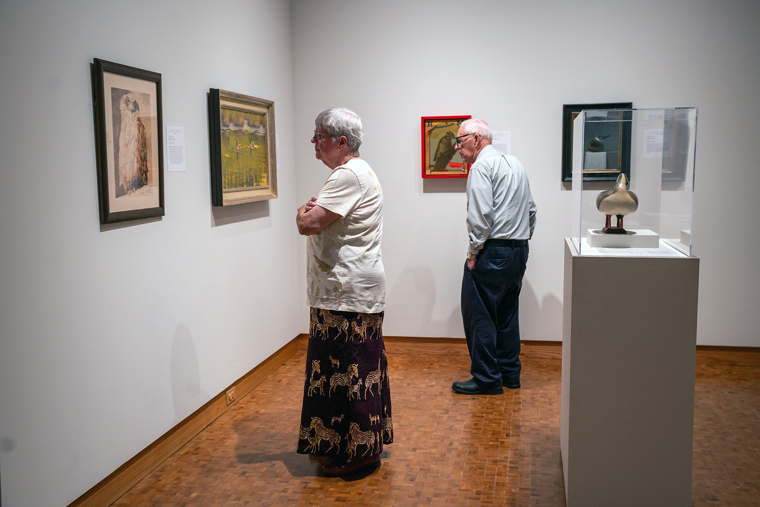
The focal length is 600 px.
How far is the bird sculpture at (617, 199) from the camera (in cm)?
239.6
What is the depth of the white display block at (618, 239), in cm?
242.0
